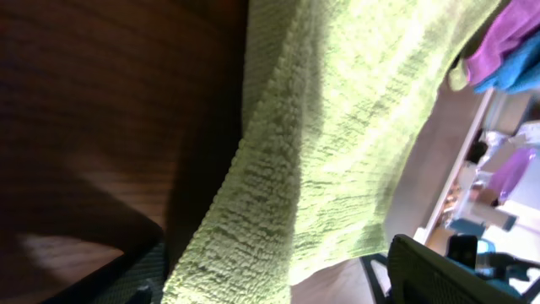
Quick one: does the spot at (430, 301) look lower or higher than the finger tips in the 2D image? Lower
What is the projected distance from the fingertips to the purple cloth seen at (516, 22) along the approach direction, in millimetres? 256 mm
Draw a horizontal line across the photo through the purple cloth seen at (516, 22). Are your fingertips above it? No
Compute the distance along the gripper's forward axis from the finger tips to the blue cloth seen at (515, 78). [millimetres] 282 mm
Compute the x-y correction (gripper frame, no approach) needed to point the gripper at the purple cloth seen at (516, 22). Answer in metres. 0.265 m to the right, 0.069 m up
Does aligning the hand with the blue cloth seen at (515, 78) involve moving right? Yes
